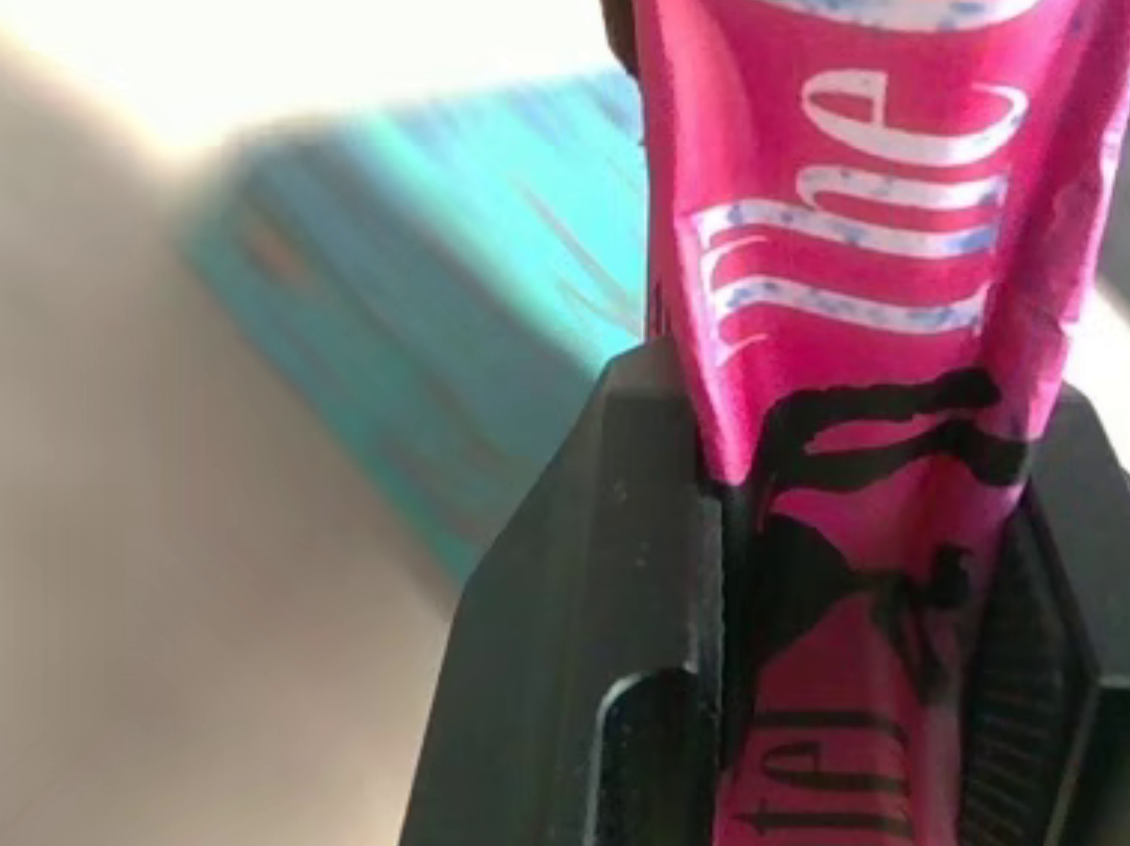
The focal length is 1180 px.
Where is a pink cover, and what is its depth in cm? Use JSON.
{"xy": [887, 108], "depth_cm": 6.0}
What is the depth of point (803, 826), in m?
0.08
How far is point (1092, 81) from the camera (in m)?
0.06
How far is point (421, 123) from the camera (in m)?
0.24
